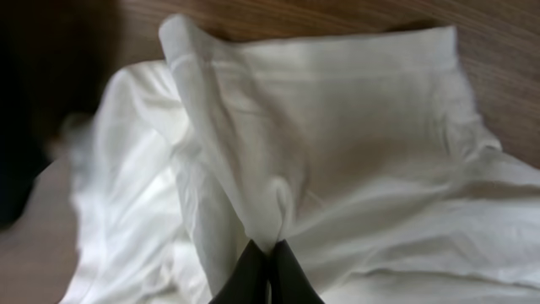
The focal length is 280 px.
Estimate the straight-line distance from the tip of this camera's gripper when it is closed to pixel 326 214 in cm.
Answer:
11.7

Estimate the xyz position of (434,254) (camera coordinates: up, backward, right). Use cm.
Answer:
(-9.1, -24.2, 14.6)

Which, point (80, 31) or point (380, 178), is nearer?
point (80, 31)

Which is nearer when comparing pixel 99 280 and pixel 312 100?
pixel 312 100

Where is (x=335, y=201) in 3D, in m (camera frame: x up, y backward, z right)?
(-0.036, -0.200, 0.047)

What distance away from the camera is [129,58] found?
149 millimetres

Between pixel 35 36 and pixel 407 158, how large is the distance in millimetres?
233

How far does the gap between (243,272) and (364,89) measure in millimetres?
142

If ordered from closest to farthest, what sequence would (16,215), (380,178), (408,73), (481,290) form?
1. (16,215)
2. (408,73)
3. (380,178)
4. (481,290)

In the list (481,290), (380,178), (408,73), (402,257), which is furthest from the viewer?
(481,290)

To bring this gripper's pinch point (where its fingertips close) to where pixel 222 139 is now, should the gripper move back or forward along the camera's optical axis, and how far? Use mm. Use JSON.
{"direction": "forward", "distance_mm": 69}

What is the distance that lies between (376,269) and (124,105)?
23.7 centimetres

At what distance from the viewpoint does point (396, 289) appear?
251mm

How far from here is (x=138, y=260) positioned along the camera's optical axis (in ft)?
0.657

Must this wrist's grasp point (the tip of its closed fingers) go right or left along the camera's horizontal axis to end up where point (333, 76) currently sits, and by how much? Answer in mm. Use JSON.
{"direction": "right", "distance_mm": 39}

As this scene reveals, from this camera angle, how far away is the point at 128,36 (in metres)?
0.144

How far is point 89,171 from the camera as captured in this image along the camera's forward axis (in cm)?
16.6

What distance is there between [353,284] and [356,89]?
17.5 cm

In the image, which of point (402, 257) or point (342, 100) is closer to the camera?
point (342, 100)

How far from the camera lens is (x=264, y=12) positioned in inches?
5.82

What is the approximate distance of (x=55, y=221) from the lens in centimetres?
18.5

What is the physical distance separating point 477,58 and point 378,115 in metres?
0.074

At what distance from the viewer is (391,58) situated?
0.164 metres

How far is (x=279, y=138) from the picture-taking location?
0.178m

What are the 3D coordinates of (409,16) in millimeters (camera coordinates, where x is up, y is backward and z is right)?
(80, -159, 82)

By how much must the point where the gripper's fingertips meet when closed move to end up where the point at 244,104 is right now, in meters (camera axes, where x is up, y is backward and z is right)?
(0.062, -0.068, -0.015)

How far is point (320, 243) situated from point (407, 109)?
11.8 cm
